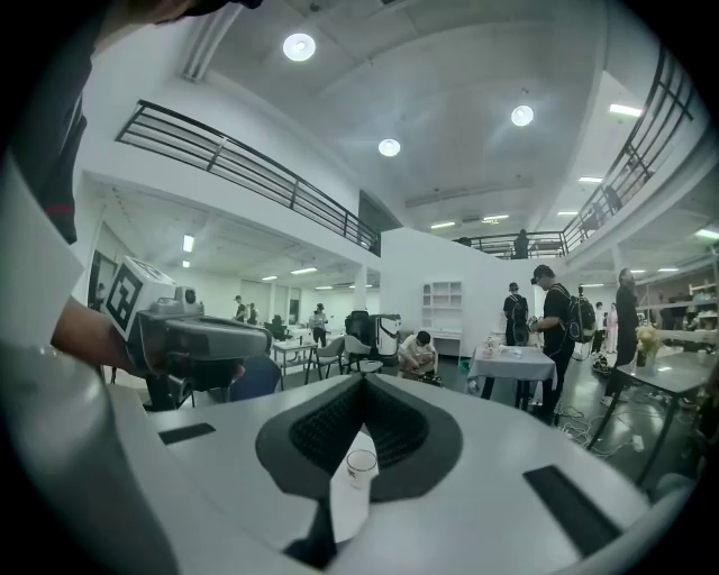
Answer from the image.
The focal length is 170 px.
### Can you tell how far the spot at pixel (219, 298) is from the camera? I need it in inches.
I'd estimate 221.7 inches.

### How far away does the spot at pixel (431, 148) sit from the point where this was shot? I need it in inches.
Maybe 181.5 inches.

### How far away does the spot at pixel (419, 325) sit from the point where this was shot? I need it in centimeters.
Estimated at 458.0 centimeters.

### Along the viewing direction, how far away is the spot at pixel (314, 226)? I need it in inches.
About 139.7 inches from the camera.

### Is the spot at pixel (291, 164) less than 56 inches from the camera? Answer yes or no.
no

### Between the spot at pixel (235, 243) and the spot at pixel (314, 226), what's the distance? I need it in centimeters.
~222.8 centimeters

